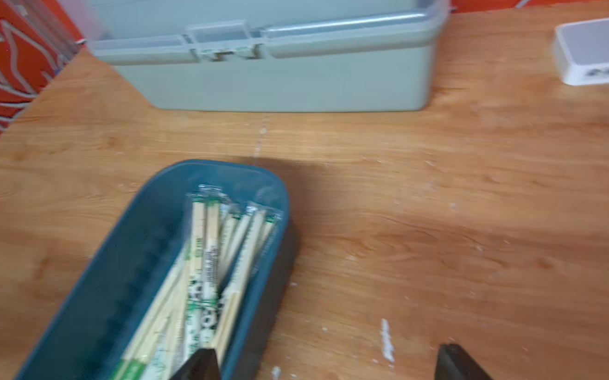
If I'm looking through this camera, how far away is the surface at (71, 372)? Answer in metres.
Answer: 0.277 m
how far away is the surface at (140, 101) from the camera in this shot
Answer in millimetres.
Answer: 539 mm
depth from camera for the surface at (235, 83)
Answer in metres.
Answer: 0.383 m
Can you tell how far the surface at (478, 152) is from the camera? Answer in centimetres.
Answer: 29.8 cm
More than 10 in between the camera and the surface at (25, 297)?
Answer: Yes
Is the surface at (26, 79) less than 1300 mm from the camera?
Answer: Yes
